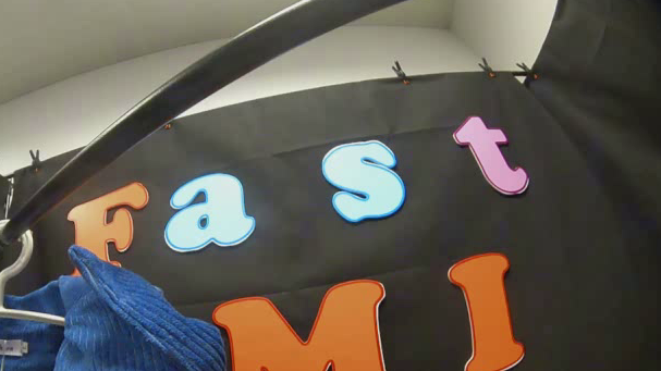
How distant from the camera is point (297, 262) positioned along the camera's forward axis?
0.782 metres

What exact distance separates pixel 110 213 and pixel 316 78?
1.089 m

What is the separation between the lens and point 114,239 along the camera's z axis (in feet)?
2.764

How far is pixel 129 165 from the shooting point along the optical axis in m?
1.005

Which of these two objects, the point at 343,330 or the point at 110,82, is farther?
the point at 110,82

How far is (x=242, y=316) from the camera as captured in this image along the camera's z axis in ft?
2.317

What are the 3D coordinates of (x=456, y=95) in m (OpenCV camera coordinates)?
(0.434, -0.336, 1.064)

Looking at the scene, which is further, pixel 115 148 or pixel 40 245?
pixel 40 245

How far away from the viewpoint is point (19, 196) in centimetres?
96.1

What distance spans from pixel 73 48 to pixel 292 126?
1479mm

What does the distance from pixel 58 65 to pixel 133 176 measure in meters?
1.328

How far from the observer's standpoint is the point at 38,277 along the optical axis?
2.476ft

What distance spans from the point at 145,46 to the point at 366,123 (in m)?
1.381

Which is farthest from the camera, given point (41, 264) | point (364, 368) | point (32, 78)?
point (32, 78)

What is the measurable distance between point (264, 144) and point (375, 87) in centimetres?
42.2

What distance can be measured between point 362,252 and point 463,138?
493 mm

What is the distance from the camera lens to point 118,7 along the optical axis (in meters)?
1.306

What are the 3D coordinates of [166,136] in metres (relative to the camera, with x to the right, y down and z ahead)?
(-0.529, -0.199, 1.057)

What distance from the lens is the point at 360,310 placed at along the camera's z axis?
70.7 centimetres

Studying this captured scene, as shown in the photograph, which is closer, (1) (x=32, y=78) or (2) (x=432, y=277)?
(2) (x=432, y=277)

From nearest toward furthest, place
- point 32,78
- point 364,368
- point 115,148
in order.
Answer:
1. point 115,148
2. point 364,368
3. point 32,78

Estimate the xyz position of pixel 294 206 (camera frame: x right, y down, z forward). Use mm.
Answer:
(-90, 59, 872)

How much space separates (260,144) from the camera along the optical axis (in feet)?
3.270
